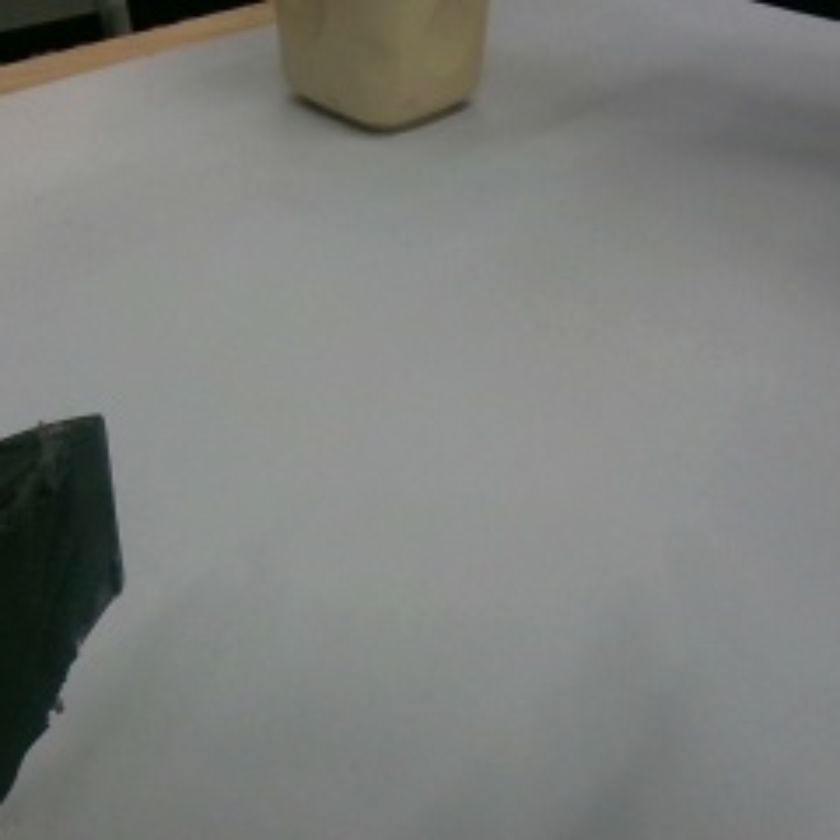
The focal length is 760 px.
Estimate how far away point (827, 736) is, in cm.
15.8
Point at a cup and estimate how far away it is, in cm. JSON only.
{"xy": [383, 61], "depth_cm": 33.7}
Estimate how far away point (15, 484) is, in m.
0.07
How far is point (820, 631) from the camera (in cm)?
17.7
